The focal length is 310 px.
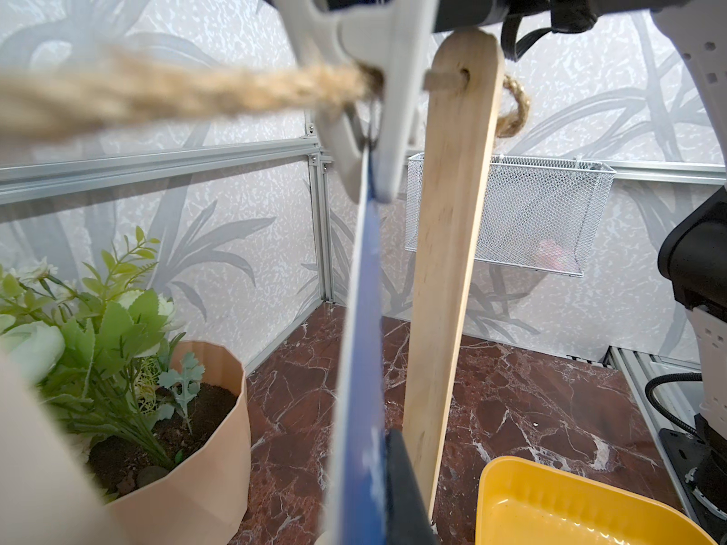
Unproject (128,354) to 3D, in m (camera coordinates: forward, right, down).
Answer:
(0.283, -0.205, 0.067)

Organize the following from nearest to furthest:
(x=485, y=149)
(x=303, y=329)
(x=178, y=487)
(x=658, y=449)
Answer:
(x=485, y=149)
(x=178, y=487)
(x=658, y=449)
(x=303, y=329)

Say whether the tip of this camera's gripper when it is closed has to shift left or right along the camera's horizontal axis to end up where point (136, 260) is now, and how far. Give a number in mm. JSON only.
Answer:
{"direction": "left", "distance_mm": 201}

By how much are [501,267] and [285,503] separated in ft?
1.95

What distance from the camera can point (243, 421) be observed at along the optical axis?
346 mm

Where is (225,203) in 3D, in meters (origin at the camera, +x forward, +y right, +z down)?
(0.565, -0.245, -0.117)

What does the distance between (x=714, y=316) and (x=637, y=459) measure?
0.33 meters

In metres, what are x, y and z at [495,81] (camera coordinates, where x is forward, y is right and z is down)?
(0.112, 0.051, -0.068)

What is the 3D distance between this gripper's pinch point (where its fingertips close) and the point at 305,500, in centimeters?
40.8

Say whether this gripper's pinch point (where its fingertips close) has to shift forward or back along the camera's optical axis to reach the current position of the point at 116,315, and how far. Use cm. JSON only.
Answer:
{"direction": "forward", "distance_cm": 16.2}

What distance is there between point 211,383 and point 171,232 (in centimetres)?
22.4

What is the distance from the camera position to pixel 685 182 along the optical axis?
508mm

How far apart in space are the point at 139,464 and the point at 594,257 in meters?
0.80

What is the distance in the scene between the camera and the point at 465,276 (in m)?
0.15

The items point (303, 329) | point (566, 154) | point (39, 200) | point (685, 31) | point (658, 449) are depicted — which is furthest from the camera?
point (303, 329)

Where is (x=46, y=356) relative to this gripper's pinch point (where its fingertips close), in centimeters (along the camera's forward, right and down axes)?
(12.3, -21.8, 0.3)

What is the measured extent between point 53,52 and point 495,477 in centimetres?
67.5

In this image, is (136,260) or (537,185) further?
(537,185)

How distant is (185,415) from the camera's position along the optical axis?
37.7cm

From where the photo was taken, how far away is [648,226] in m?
0.55

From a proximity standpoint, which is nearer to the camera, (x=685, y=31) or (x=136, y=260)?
(x=685, y=31)

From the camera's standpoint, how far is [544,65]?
1.751ft

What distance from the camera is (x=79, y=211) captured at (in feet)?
1.24

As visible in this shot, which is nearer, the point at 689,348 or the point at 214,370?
the point at 214,370

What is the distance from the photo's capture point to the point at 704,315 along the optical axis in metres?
0.25

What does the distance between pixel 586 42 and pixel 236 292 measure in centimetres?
76.4

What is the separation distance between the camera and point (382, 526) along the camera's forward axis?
6.2 cm
